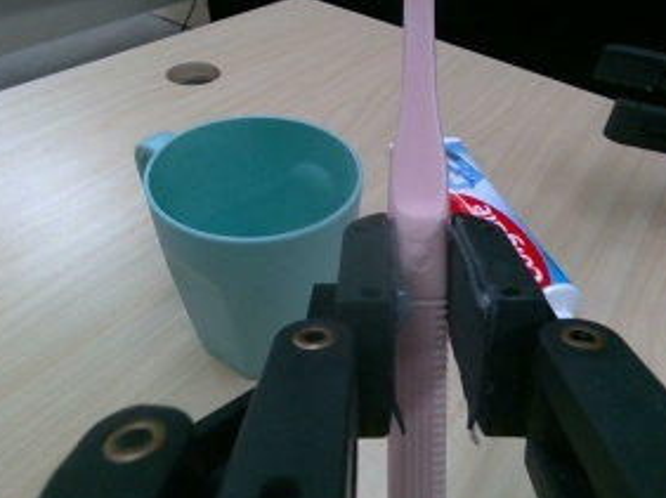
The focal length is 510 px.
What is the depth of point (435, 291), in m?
0.095
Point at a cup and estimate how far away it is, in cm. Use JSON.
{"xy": [253, 178], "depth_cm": 25.4}
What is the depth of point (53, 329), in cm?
25.9
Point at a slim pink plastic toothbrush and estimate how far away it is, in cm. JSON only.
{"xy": [416, 185], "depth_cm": 8.8}
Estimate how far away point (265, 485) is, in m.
0.048
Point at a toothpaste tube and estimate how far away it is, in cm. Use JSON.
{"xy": [475, 199], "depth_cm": 32.7}
